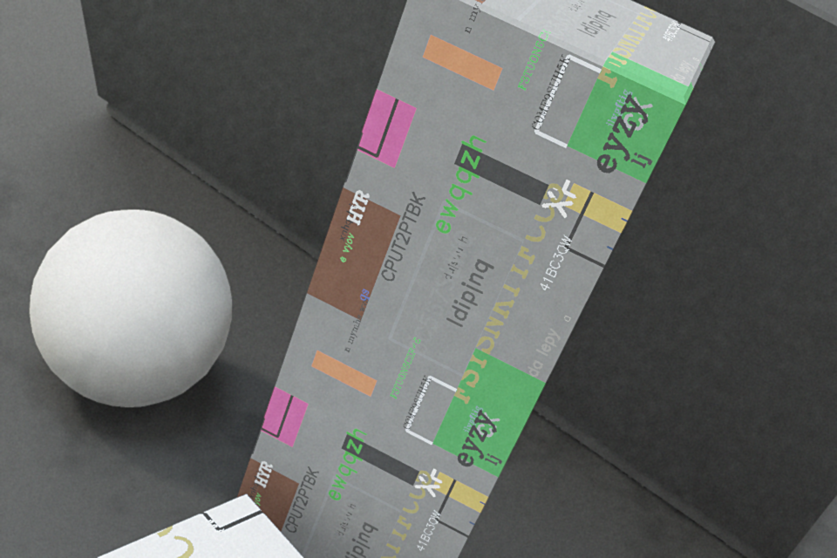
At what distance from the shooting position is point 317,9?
35.6 cm

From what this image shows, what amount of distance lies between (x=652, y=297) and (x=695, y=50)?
14.2 cm

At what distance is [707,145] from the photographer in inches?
11.47

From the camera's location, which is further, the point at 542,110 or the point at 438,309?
the point at 438,309

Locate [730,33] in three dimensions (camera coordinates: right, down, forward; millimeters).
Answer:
(69, -54, 267)

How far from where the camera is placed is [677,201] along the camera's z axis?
1.017ft

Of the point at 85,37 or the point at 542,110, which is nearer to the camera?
the point at 542,110

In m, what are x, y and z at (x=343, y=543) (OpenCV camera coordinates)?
(-0.016, 0.055, 0.251)

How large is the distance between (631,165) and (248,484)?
0.362ft

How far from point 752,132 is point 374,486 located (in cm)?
12.2

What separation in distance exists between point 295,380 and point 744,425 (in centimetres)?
16.6

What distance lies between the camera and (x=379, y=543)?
0.811ft

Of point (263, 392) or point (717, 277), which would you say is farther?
point (263, 392)

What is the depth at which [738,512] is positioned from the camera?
1.243 ft

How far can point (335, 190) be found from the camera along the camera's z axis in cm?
41.2

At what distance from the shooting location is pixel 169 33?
0.418 m

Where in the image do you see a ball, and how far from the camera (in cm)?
[131,308], 32.0 cm

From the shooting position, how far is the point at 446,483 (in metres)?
0.234
